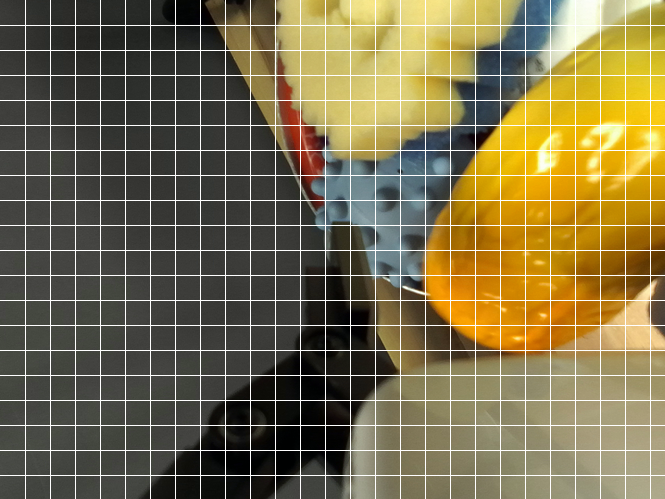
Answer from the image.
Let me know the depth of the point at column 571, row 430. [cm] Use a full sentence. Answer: From where the picture was taken, the point at column 571, row 430 is about 7.1 cm away.
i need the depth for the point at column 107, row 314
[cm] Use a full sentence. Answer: From the lens, the point at column 107, row 314 is about 40.3 cm away.
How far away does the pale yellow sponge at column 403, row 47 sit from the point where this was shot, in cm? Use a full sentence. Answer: The scene depth at the pale yellow sponge at column 403, row 47 is 16.0 cm.
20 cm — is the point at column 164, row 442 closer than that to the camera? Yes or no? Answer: no
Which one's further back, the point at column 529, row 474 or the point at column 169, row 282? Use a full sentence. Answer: Comparing how far the point at column 529, row 474 and the point at column 169, row 282 are from the camera, the farther is the point at column 169, row 282.
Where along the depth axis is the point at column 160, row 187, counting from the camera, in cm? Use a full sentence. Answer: The photo places the point at column 160, row 187 at a depth of 46.3 cm.
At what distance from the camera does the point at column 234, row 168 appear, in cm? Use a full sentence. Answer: The depth of the point at column 234, row 168 is 51.4 cm.
